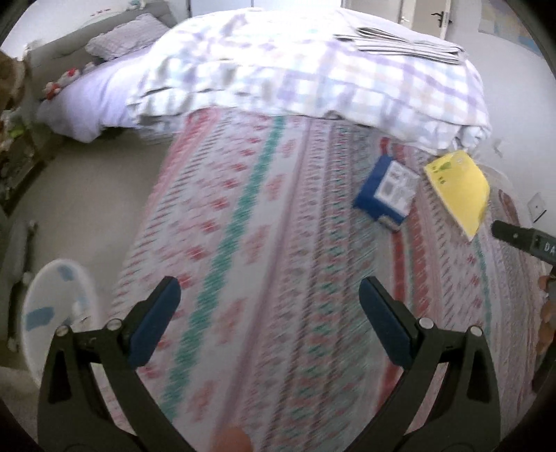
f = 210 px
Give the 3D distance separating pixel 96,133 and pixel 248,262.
872mm

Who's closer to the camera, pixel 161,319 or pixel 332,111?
pixel 161,319

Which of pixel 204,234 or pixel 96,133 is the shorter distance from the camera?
pixel 204,234

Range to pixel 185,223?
194mm

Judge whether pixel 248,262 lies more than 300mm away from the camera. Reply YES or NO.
NO

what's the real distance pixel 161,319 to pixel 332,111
268mm

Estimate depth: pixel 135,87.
299mm

